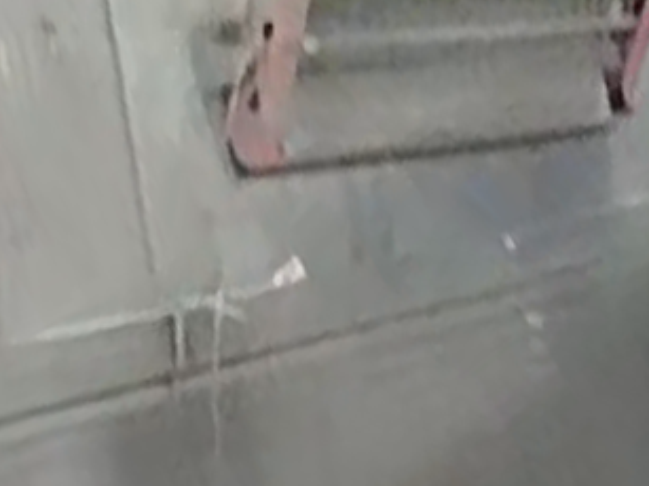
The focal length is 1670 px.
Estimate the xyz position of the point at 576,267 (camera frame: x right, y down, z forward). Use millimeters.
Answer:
(293, 28, 1932)

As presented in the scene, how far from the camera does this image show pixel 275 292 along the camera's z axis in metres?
1.616

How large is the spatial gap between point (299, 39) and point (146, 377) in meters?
0.332

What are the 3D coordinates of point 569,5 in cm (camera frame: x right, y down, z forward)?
(26.2, -25.5, 177.9)

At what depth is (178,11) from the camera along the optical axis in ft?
5.181

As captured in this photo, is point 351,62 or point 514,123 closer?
point 351,62

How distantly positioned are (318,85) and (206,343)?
10.29 inches

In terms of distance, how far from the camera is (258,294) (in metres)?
1.591

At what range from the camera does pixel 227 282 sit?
156.4cm

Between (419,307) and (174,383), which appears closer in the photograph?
(174,383)

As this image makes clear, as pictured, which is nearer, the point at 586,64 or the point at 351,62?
the point at 351,62

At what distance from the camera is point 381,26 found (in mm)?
1602

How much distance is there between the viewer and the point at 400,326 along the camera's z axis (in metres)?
1.758

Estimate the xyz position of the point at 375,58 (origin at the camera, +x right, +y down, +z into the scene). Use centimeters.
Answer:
(4.9, -17.7, 161.2)

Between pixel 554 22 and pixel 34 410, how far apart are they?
2.308 feet

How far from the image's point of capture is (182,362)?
5.003 feet

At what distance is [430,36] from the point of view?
1.656 meters

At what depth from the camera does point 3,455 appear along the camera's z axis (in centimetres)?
140.5

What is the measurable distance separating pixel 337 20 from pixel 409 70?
0.421ft

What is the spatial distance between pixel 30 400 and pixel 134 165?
0.746 ft

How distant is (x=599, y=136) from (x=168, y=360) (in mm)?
641
